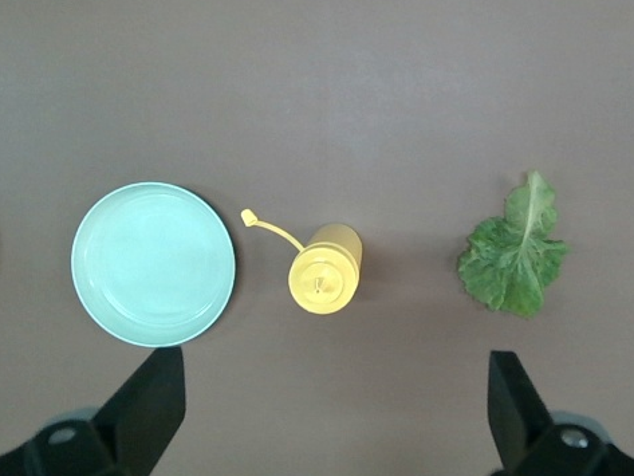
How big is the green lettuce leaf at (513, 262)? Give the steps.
Physical size ≈ 13.3 cm
Edge pixels: (477, 298), (557, 219)
Apparent size = √((557 - 477)² + (298 - 219)²) = 112 px
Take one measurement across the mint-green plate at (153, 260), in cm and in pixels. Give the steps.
Physical size ≈ 19.7 cm
Edge pixels: (71, 264), (235, 264)
Apparent size = 235 - 71 = 164 px
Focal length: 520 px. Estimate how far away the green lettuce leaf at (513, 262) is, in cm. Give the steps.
Distance = focal length · physical size / apparent size = 520 · 13.3 / 112 = 61.8 cm
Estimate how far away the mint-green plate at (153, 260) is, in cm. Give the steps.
Distance = focal length · physical size / apparent size = 520 · 19.7 / 164 = 62.5 cm
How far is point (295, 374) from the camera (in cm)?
64.1
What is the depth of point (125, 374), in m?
0.65
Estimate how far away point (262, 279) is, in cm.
63.7
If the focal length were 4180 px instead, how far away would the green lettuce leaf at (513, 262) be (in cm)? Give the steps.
Distance = focal length · physical size / apparent size = 4180 · 13.3 / 112 = 496.4 cm
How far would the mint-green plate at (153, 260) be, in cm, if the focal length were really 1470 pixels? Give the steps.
Distance = focal length · physical size / apparent size = 1470 · 19.7 / 164 = 176.6 cm
